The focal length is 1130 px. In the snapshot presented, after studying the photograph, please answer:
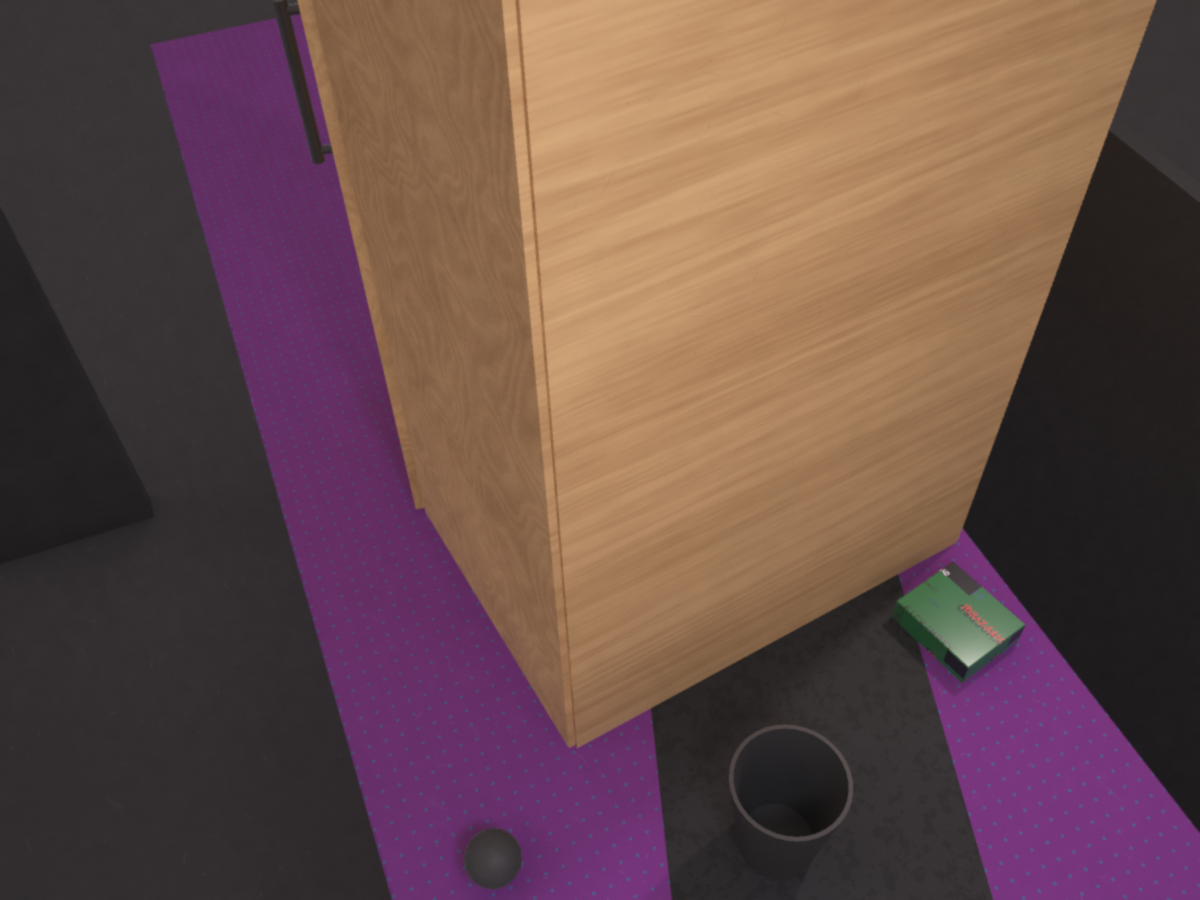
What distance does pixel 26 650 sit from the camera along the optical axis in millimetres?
1845

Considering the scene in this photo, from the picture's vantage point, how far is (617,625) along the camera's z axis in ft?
2.669

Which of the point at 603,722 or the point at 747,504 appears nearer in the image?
the point at 747,504

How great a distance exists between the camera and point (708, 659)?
933 millimetres

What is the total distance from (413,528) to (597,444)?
45.2 cm

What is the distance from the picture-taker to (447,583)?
1.024 metres

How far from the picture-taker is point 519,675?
0.961 m

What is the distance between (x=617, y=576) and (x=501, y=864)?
234 mm

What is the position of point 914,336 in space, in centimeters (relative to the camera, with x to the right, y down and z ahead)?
(21.1, -7.6, 75.8)

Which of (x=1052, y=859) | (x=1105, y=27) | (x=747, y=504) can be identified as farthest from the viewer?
(x=1052, y=859)

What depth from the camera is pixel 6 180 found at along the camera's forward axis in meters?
2.699

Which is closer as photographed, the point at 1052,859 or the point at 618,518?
the point at 618,518

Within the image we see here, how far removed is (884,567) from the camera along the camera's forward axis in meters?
0.995

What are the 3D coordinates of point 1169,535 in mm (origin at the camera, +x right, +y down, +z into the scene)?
(607, 91, 1206)

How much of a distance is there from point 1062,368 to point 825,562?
1.749ft

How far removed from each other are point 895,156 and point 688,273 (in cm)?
13.6

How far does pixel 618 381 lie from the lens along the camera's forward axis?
2.055ft

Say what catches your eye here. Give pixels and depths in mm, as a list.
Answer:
- cup (787,797): 869 mm
